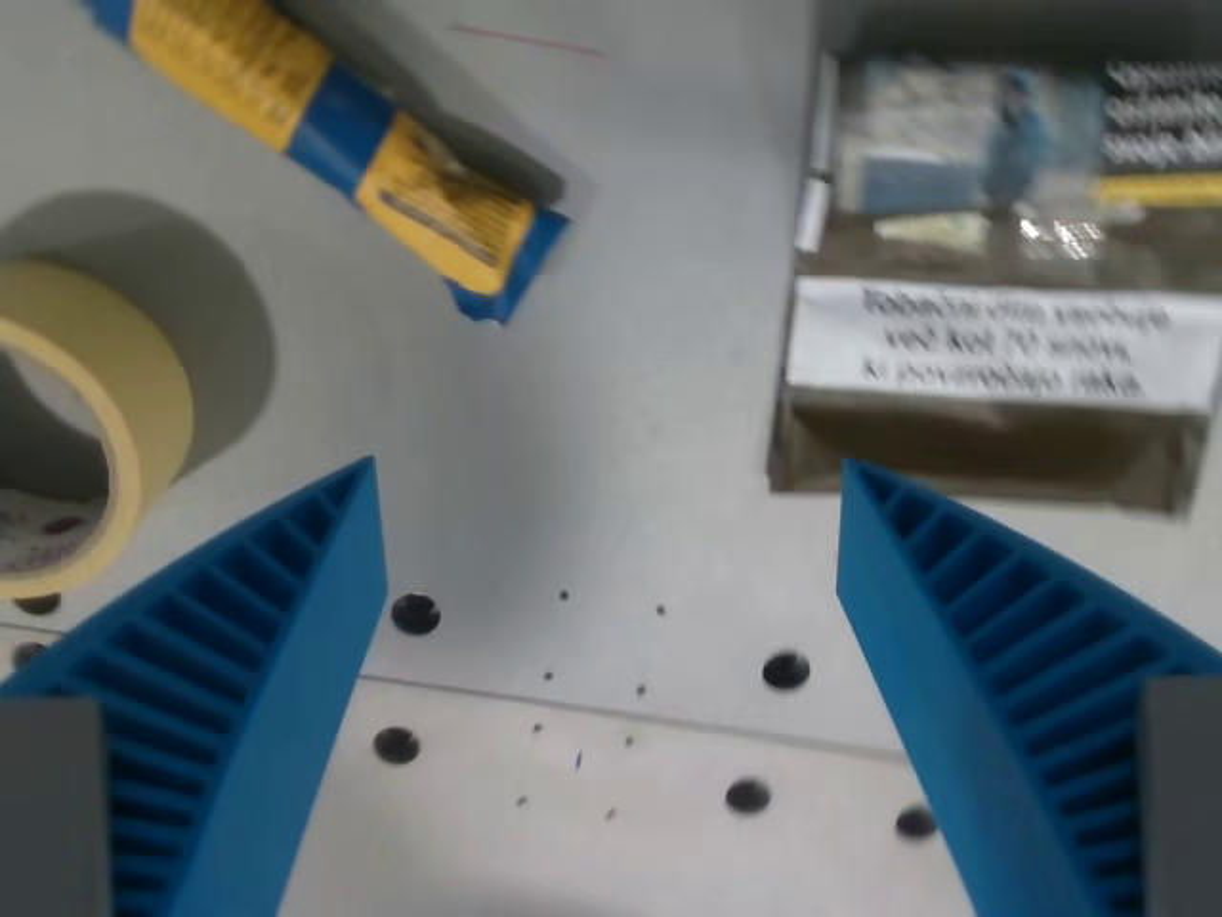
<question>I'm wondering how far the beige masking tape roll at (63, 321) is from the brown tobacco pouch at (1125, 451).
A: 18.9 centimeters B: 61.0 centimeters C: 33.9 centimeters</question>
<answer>C</answer>
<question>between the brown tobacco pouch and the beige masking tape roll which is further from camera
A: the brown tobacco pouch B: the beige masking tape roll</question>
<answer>A</answer>
